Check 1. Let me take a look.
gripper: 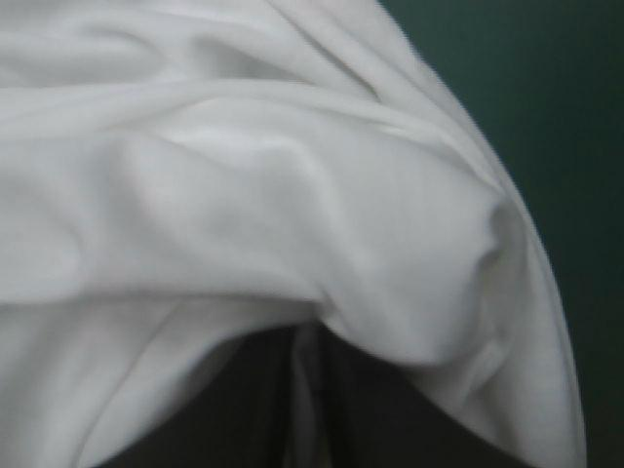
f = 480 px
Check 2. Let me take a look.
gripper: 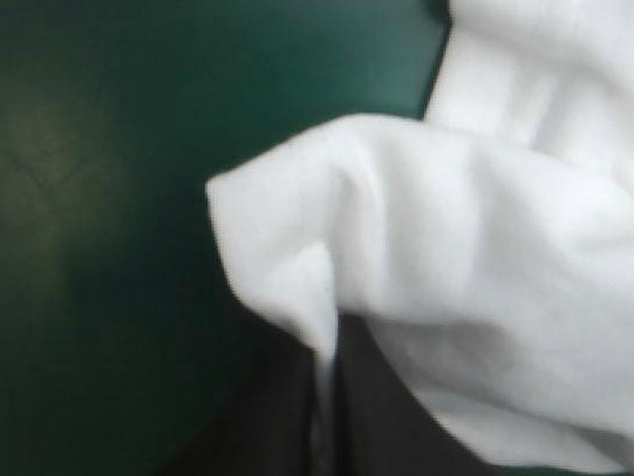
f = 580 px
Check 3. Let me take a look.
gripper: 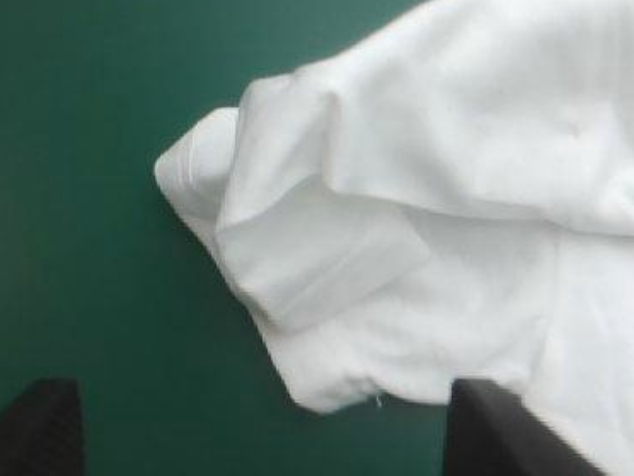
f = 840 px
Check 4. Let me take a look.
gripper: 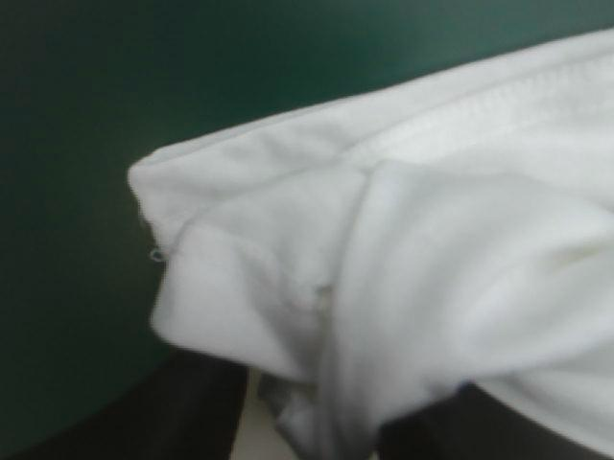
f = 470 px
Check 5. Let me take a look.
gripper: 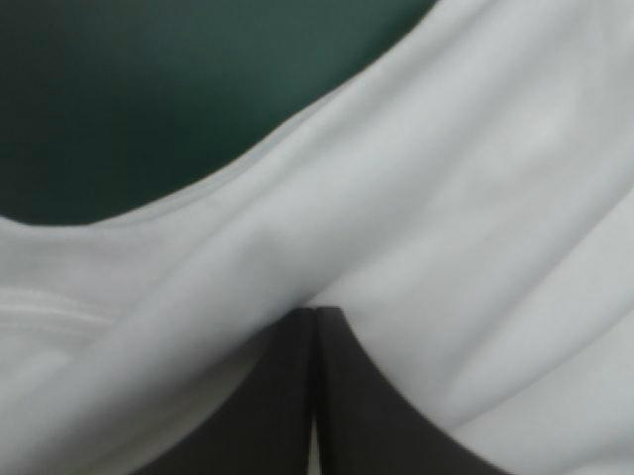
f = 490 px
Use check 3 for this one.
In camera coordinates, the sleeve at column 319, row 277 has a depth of twenty-five centimetres.
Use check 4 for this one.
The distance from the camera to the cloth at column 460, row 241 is eleven centimetres.
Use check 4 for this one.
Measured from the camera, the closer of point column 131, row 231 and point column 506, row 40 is point column 506, row 40.
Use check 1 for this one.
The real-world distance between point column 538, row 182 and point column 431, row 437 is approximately six centimetres.
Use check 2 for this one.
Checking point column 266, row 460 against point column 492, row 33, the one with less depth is point column 266, row 460.
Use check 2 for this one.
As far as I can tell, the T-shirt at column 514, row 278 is ten centimetres from the camera.
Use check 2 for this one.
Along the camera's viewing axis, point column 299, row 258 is eleven centimetres out.
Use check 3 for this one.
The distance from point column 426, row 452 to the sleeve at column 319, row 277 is six centimetres.
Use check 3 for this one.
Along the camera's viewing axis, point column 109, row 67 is twenty-nine centimetres out.
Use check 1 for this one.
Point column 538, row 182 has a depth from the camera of ten centimetres.
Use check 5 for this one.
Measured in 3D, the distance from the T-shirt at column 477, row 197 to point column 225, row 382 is seven centimetres.
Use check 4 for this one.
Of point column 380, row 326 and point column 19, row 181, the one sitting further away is point column 19, row 181.
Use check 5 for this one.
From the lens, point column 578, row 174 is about twelve centimetres away.
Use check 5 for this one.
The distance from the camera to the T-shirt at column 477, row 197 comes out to twelve centimetres.
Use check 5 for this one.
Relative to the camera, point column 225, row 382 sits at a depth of eleven centimetres.
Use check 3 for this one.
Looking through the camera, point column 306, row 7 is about twenty-eight centimetres away.
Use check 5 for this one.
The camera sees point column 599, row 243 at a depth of thirteen centimetres.
